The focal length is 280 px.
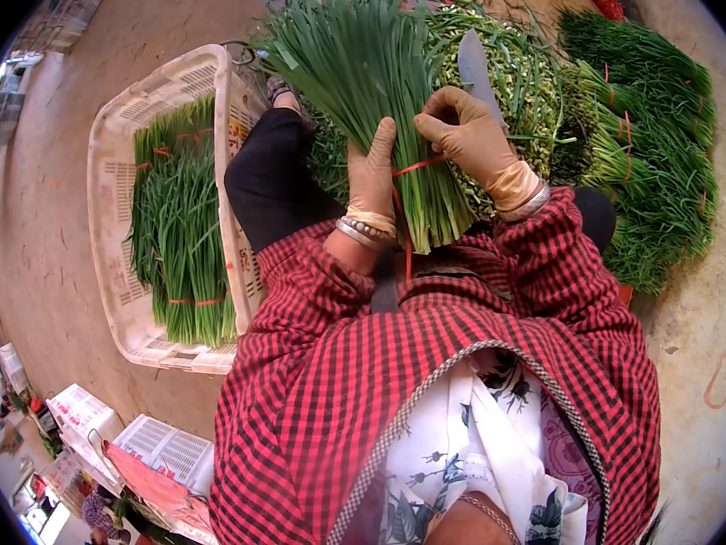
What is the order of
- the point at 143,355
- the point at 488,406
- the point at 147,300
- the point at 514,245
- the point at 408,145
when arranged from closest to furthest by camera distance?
the point at 488,406
the point at 514,245
the point at 408,145
the point at 143,355
the point at 147,300

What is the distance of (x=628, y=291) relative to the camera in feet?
2.638

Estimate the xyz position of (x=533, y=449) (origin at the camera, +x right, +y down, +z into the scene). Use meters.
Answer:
(0.113, 0.119, 0.132)

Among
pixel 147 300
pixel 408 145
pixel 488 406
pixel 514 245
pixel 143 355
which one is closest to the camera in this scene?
pixel 488 406

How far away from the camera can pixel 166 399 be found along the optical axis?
1024 mm

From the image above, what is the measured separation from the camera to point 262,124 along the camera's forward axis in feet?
1.713

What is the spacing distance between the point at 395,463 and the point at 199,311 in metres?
0.576

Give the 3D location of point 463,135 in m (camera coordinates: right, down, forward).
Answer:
(0.093, -0.128, 0.225)

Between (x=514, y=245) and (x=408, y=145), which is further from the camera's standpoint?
(x=408, y=145)

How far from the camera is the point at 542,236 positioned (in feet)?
0.739

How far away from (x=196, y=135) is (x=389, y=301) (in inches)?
24.67

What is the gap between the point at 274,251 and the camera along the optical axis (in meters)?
0.406

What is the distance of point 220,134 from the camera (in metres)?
0.391

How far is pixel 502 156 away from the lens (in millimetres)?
217

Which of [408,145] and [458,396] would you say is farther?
[408,145]

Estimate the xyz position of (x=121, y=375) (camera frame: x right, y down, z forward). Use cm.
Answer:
(-139.7, 58.3, 106.2)

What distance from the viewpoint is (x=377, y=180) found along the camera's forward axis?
0.940ft

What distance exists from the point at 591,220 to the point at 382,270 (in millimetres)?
338

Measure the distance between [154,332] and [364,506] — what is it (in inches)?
32.53

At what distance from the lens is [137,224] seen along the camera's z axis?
0.598 m

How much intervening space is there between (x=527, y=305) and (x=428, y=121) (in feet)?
0.817

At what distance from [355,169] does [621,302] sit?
13.68 inches

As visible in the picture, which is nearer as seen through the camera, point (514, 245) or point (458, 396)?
point (458, 396)
